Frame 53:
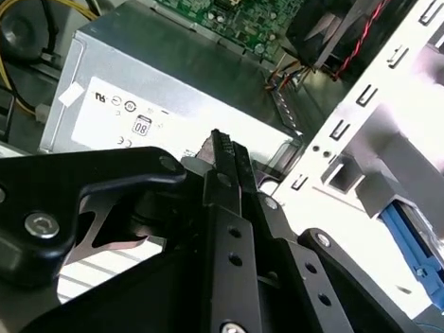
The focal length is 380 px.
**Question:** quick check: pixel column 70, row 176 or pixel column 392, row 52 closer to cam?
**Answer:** Pixel column 70, row 176

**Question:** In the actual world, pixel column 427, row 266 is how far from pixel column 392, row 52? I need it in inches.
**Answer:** 8 inches

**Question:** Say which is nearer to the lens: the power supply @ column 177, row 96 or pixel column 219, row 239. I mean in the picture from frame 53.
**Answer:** Pixel column 219, row 239

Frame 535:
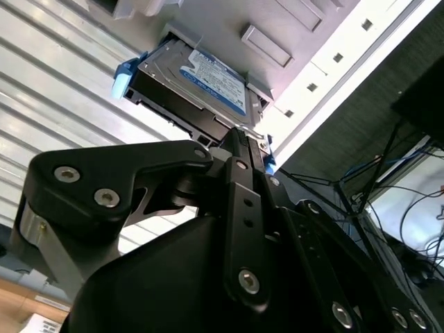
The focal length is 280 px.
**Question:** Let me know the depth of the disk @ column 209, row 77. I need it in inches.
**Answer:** 9 inches

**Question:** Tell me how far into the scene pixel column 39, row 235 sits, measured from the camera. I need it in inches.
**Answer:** 3 inches

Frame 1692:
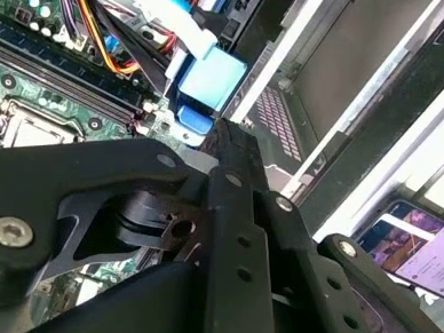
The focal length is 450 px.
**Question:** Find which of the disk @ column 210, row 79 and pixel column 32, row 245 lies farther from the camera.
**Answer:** The disk @ column 210, row 79

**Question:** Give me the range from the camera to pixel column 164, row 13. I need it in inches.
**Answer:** 6 inches

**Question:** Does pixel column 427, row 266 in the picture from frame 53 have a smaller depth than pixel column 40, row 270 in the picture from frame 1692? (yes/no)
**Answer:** No

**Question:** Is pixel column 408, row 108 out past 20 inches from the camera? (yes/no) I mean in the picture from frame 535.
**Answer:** Yes

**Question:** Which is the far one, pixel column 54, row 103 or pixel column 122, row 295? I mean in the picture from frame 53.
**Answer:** Pixel column 54, row 103

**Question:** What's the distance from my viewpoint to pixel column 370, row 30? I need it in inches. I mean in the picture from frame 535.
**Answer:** 11 inches

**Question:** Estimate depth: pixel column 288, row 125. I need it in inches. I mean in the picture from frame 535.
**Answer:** 13 inches

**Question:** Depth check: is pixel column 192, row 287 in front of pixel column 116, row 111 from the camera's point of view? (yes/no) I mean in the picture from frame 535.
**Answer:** Yes

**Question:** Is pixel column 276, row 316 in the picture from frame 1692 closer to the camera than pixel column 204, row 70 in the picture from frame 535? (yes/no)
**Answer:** Yes

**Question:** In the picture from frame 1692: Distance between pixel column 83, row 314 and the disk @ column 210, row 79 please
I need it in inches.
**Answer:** 6 inches

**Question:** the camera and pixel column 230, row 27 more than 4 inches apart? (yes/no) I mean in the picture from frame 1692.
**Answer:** Yes

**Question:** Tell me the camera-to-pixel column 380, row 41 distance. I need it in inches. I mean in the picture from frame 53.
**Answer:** 7 inches

